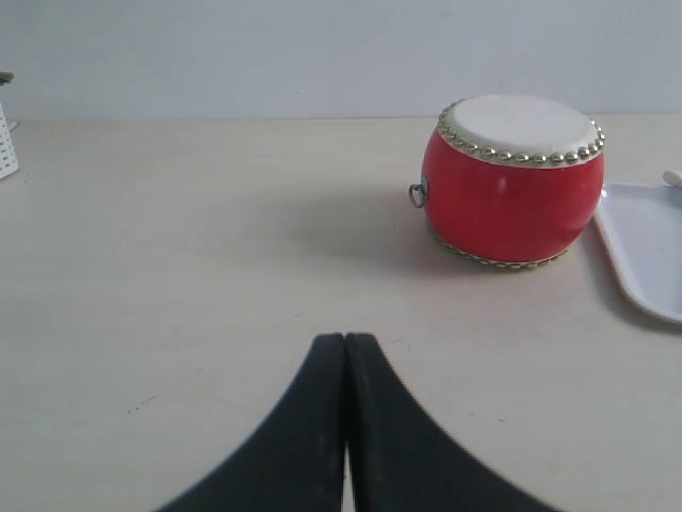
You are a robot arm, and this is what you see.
Q: Is the drum located at column 507, row 192 small enough across to fit a 20 cm opening? Format: JSON
A: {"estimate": true}
Q: Between the drum located at column 507, row 192 and the white tray located at column 637, row 218, which is further from where the shot was taken? Format: JSON
A: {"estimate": "white tray"}
